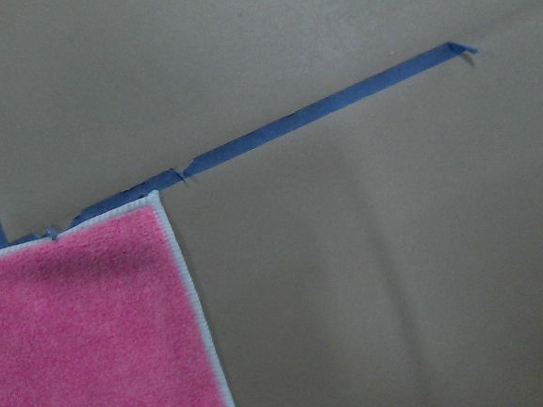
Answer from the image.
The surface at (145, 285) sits 0.274 metres from the camera.
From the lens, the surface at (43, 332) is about 0.279 metres away.
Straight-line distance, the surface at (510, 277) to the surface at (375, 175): 0.099 metres.
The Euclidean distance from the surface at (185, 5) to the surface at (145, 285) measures 0.181 metres.
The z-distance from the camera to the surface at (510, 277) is 0.253 metres.
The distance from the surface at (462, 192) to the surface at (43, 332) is 0.275 metres.
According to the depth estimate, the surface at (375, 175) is 0.264 metres from the camera.
